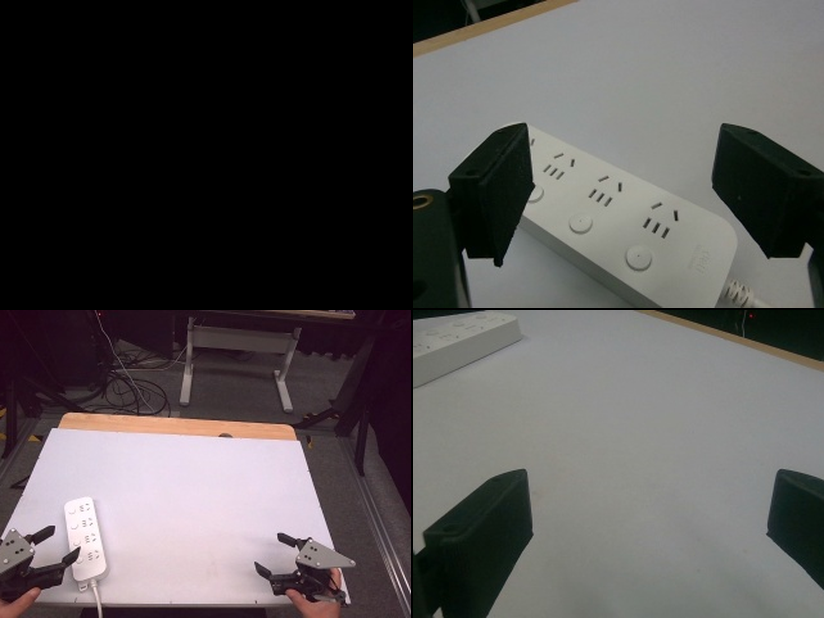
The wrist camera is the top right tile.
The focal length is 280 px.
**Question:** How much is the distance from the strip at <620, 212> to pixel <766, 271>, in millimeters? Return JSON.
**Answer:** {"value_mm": 103}

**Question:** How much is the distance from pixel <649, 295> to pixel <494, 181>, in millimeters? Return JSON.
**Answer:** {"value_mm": 113}

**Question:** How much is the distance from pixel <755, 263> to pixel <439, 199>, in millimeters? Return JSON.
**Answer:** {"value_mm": 193}

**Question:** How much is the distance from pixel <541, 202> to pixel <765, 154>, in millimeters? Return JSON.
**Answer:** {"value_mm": 145}

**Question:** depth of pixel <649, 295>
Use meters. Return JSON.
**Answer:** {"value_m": 0.151}

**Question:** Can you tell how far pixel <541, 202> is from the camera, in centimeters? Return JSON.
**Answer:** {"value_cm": 19.0}

